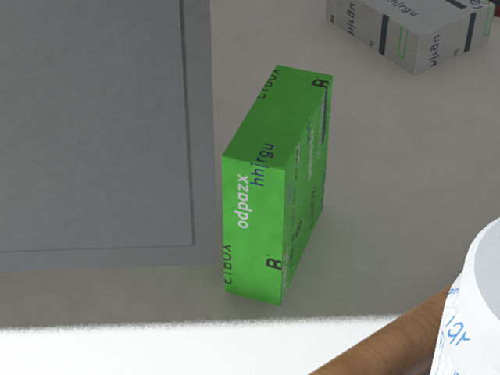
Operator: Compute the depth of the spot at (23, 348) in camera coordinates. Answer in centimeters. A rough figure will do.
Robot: 40 centimetres.
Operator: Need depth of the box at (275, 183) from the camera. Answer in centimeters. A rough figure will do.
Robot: 37 centimetres.
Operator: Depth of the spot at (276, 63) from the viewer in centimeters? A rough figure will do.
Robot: 58 centimetres.
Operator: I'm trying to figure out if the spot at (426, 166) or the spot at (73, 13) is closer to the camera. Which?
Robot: The spot at (73, 13).
